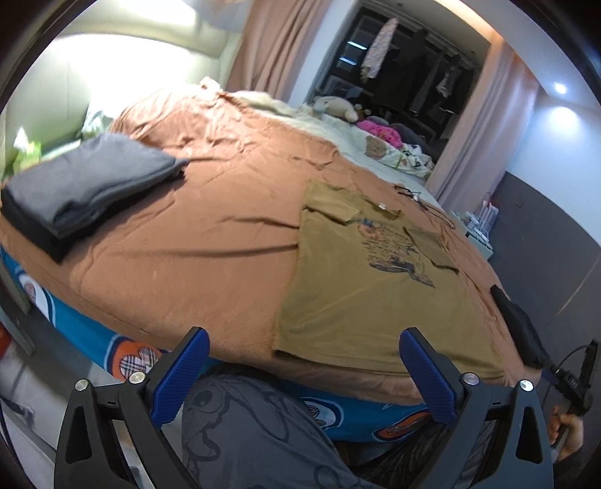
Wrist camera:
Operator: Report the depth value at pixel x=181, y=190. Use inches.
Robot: The distance from the camera to pixel x=181, y=190 comes out to 14.9 inches.
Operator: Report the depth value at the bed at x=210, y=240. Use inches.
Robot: The distance from the camera to the bed at x=210, y=240 comes out to 12.1 inches.
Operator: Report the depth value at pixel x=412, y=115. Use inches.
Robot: The distance from the camera to pixel x=412, y=115 comes out to 63.6 inches.
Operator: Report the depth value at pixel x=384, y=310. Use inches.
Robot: The distance from the camera to pixel x=384, y=310 comes out to 12.8 inches.
